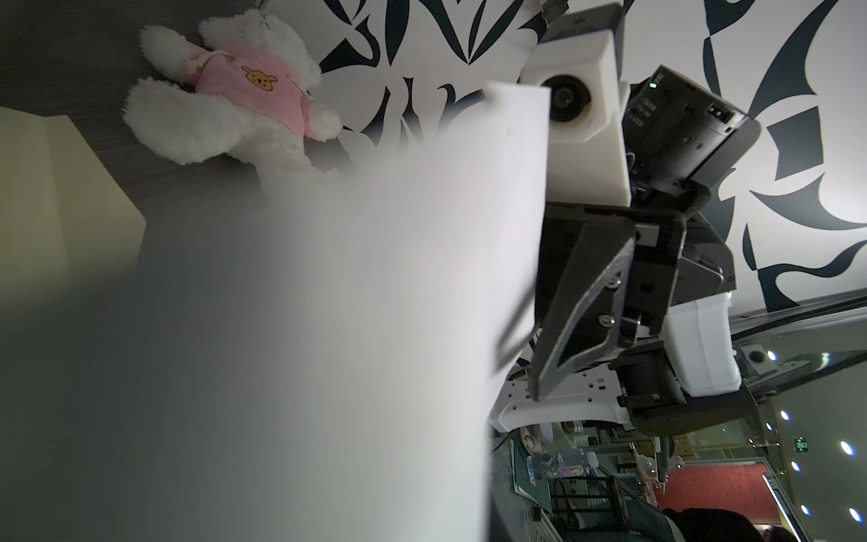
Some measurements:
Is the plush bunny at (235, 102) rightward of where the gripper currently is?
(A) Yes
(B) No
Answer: (B)
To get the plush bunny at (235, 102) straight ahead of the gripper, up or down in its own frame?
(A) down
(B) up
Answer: (B)
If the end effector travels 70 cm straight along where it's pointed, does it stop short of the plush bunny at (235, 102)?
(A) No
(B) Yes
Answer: (A)
